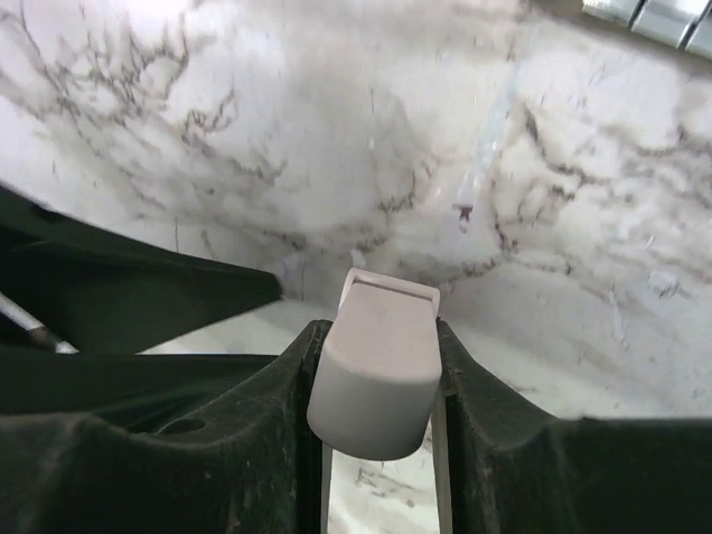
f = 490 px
nearer of point [654, 292] and point [532, 358]	Point [654, 292]
nearer the camera, point [620, 197] or point [527, 272]	Point [620, 197]
point [410, 494] depth from viewpoint	21.7 cm
point [579, 320] camera depth	14.8 cm
real distance point [579, 320] to point [654, 292]	2.4 cm
